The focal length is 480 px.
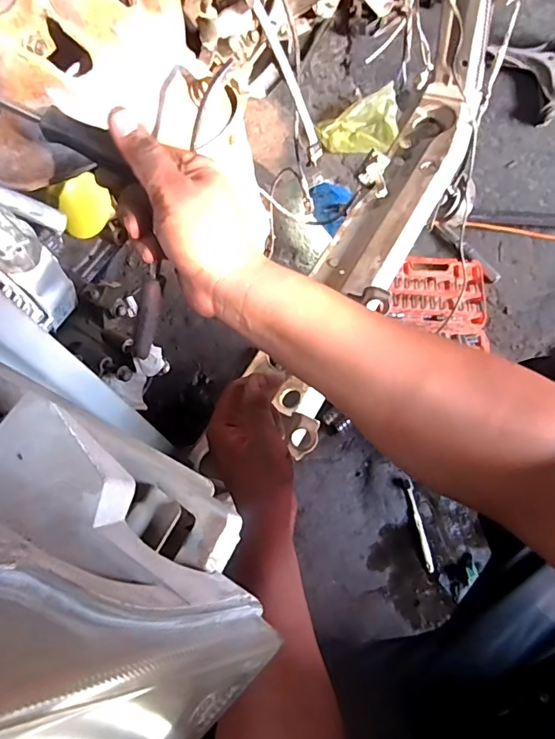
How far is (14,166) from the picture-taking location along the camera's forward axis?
0.357m

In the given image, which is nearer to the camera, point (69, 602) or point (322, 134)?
point (69, 602)

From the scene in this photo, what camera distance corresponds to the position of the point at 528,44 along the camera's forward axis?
154.8 centimetres

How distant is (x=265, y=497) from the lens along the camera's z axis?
1.309ft

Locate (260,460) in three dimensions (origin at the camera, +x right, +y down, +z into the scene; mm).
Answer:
(-14, 77, 403)

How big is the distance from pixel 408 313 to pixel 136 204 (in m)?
0.939

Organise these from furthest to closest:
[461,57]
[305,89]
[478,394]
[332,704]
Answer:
[305,89] > [461,57] > [332,704] > [478,394]

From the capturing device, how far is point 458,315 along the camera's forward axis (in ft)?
3.758

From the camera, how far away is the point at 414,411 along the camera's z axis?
31.5 cm

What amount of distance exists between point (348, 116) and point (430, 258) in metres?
0.546

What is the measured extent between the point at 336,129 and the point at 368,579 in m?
1.232

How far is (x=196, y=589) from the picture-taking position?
0.155 metres

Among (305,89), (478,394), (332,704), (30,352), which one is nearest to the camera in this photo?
(30,352)

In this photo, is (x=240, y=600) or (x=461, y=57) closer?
(x=240, y=600)

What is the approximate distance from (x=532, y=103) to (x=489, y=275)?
655mm

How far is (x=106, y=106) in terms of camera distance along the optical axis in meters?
0.411

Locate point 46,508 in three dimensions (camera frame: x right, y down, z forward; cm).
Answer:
(-7.9, 4.8, 16.2)

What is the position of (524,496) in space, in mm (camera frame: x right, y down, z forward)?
(155, 79, 299)

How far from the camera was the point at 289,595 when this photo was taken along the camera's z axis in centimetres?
40.2

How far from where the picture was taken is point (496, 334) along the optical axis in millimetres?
1155

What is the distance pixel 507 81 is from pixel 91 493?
178.2cm

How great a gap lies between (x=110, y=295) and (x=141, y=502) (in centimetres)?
35.4
